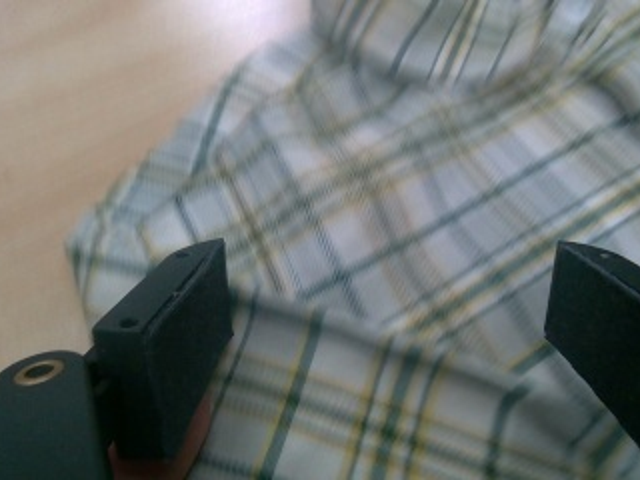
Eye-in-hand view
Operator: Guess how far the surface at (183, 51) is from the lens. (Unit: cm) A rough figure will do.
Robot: Roughly 16 centimeters.
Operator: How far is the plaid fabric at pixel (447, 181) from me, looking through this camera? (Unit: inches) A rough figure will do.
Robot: Around 5 inches.
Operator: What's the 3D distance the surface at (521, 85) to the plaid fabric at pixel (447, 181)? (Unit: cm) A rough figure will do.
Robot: I get 5 centimeters.
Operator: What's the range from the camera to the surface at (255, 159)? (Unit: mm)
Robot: Close to 136 millimeters.
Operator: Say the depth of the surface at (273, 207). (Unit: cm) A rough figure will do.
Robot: Roughly 13 centimeters from the viewpoint.
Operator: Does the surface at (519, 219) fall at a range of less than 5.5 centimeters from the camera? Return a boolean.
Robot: false
